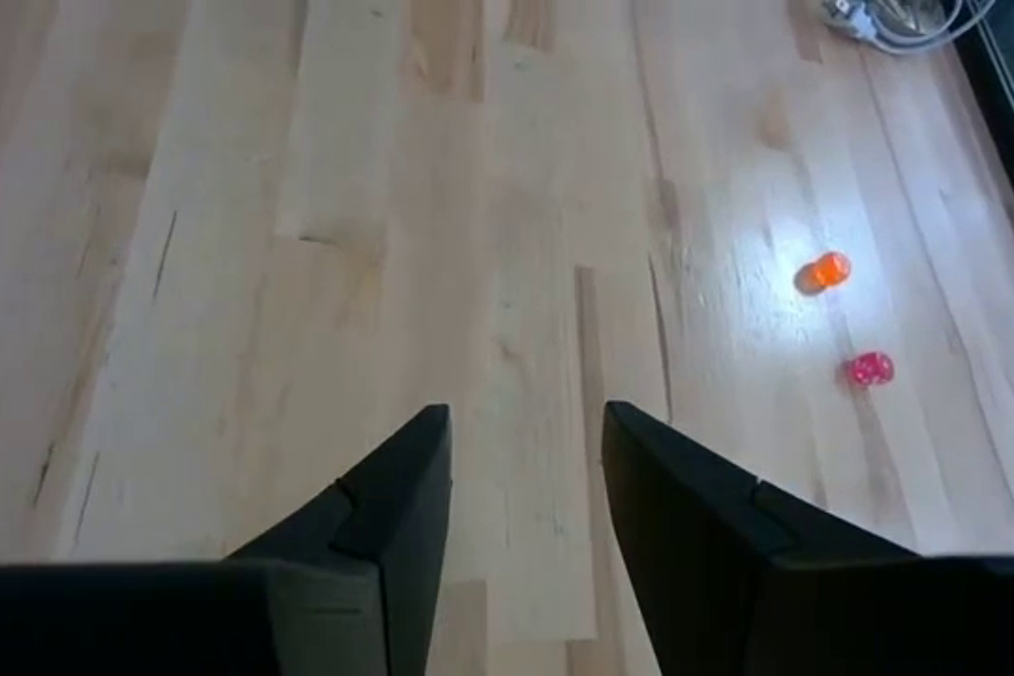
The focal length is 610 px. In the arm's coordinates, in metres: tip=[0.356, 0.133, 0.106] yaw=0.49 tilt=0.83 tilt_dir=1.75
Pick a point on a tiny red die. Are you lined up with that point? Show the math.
Tiny red die: at (870, 368)
Where the gripper would land if lowered straight down: (405, 521)
Offset right in the image ~ 0.246 m
Offset up in the image ~ 0.087 m
Image right, in the arm's axes = (cos(yaw), sin(yaw)) = (cos(0.49), sin(0.49)) = (0.882, 0.471)
Image up, in the arm's axes = (-sin(yaw), cos(yaw)) = (-0.471, 0.882)
Move = offset right * image right + offset up * image up = 0.246 * (0.882, 0.471) + 0.087 * (-0.471, 0.882) = (0.176, 0.193) m
Target = tip + move = (0.356, 0.133) + (0.176, 0.193) = (0.532, 0.326) m
Distance to move = sqrt(0.176**2 + 0.193**2) = 0.261 m
Lined up (within 0.02 m)? 0.261 >= 0.02, so no
